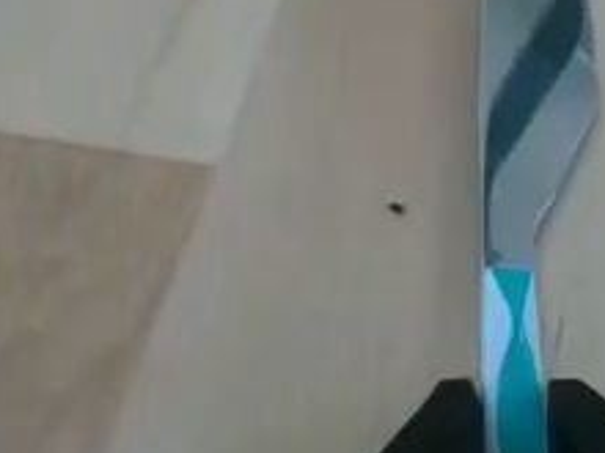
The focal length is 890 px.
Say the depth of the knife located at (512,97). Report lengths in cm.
11.8 cm
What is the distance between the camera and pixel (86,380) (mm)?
108 mm
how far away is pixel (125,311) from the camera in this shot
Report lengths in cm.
11.2 cm
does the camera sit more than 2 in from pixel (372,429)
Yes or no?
yes
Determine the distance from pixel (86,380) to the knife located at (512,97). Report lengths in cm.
6.5 cm
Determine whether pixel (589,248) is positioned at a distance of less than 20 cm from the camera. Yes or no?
yes
